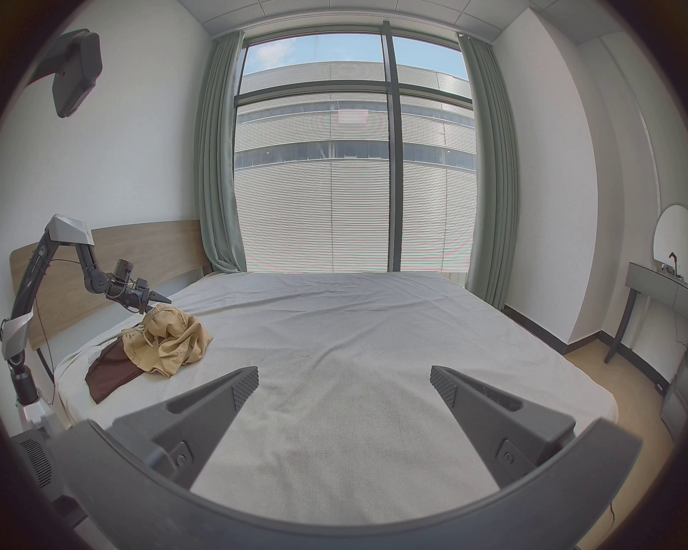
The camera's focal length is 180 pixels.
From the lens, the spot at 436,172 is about 131.7 cm away.
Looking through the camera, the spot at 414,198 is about 137.9 cm away.
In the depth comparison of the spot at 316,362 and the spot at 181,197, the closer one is the spot at 316,362.
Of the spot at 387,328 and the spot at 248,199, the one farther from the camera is the spot at 248,199.
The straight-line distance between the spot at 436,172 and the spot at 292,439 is 179.2 cm.
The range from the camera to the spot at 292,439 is 27.8 cm.
